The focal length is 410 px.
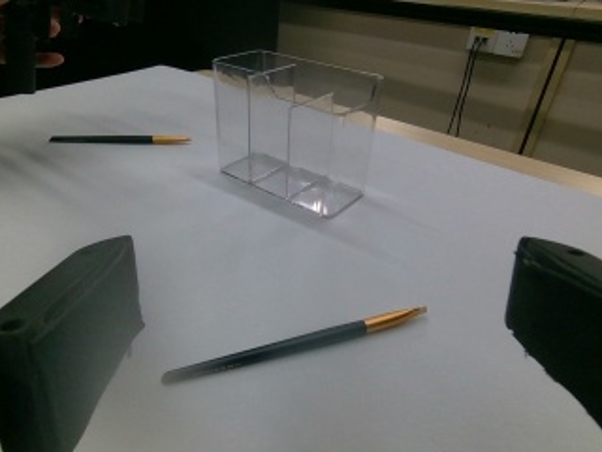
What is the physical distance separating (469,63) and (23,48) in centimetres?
136.8

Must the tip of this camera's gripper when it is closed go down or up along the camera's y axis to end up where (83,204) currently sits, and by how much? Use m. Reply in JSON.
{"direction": "up", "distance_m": 0.024}

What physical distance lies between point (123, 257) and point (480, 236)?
291 millimetres

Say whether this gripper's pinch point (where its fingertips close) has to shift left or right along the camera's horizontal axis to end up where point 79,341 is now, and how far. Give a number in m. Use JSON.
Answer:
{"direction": "left", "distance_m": 0.040}

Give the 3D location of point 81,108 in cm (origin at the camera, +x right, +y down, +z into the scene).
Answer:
(-27.8, -14.9, 50.5)

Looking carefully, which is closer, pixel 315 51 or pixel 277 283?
pixel 277 283

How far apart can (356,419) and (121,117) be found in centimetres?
44.1

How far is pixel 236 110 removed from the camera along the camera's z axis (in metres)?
0.33

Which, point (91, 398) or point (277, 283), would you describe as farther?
point (277, 283)

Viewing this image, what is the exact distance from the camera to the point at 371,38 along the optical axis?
1.55m

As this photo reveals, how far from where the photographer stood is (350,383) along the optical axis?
201mm

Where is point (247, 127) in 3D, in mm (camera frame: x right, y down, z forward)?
(-44, -80, 331)

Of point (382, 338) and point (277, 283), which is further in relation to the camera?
point (277, 283)

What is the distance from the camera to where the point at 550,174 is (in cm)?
45.7

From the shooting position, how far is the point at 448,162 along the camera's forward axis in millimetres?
420

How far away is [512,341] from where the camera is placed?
229 millimetres

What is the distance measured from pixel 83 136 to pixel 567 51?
1.36m

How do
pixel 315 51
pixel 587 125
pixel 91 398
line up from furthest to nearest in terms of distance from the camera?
1. pixel 315 51
2. pixel 587 125
3. pixel 91 398

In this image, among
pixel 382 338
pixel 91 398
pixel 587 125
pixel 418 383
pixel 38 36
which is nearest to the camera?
pixel 91 398

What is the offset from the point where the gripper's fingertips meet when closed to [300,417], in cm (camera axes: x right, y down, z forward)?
(-0.5, 8.0, 7.2)

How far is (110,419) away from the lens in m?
0.18

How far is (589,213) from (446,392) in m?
0.24

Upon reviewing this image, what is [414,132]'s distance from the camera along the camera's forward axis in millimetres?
544

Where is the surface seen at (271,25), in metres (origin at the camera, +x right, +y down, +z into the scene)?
(-0.104, -0.713, 1.446)

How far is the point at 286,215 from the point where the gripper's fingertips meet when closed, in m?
0.21

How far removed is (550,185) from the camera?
1.272ft

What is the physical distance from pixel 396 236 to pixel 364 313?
0.09 metres
